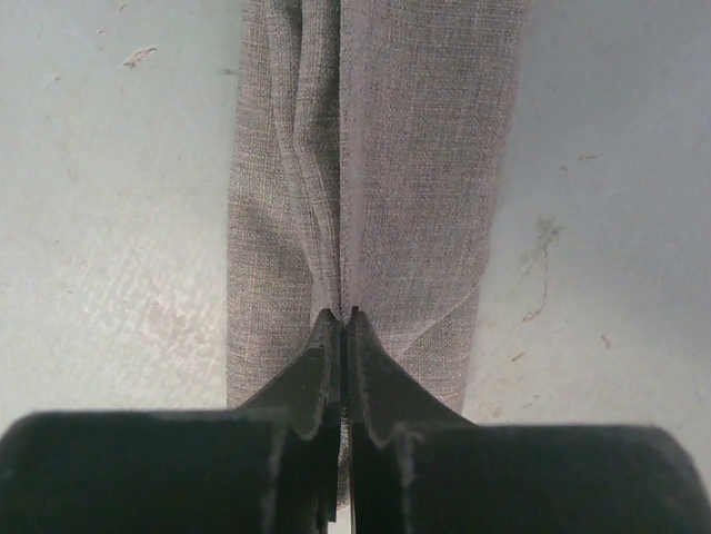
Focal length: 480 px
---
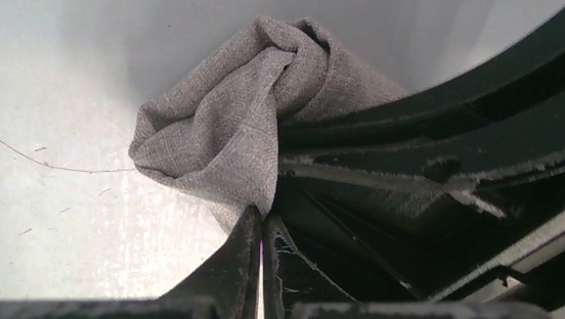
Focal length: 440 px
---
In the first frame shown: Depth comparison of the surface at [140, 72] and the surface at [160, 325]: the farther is the surface at [160, 325].
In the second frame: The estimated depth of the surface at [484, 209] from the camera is four inches.
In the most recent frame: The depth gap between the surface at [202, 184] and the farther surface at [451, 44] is two inches.
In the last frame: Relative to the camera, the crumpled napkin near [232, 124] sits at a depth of five inches.
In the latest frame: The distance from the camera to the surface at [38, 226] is seven inches.
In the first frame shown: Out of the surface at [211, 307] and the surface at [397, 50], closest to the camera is the surface at [397, 50].
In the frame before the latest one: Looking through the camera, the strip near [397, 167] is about six inches away.
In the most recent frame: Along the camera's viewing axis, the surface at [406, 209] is five inches out.
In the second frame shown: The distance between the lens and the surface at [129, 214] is seven inches.
